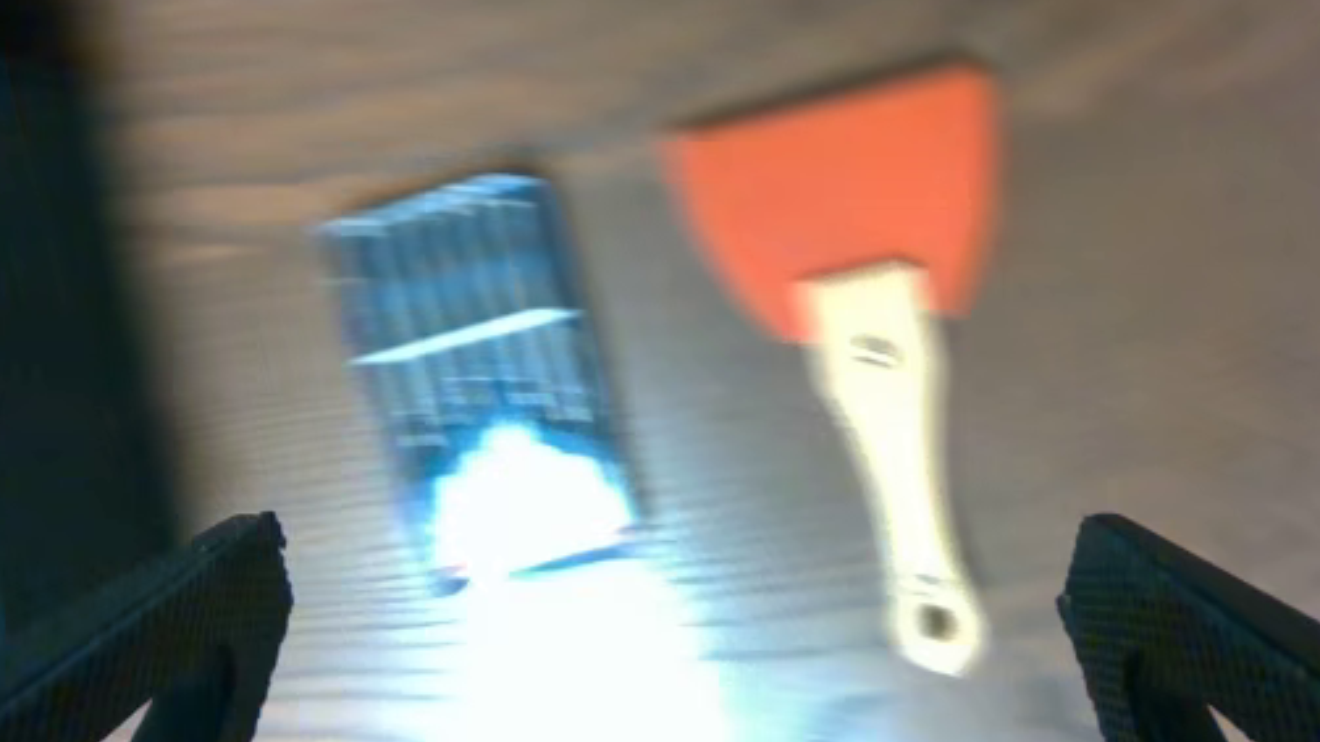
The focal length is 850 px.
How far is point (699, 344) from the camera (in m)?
0.281
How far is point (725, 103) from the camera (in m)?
0.276
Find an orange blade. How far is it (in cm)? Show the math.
Location: (843, 182)
Opposite edges: (702, 250), (995, 179)
Size in pixels = √((995 - 702)² + (250 - 179)²) = 301 px
Actual size ≈ 9.5 cm
Distance = focal length × actual size / size in pixels = 850 × 9.5 / 301 = 26.8 cm
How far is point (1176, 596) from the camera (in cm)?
7.5
